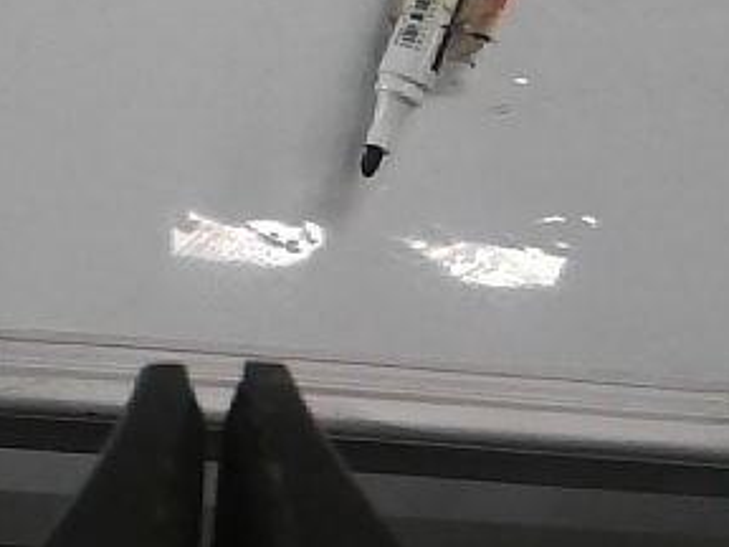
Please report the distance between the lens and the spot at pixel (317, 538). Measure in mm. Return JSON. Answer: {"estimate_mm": 86}
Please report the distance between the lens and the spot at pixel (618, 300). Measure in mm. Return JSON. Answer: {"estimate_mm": 346}
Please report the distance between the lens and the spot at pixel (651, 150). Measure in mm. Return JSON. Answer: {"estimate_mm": 350}
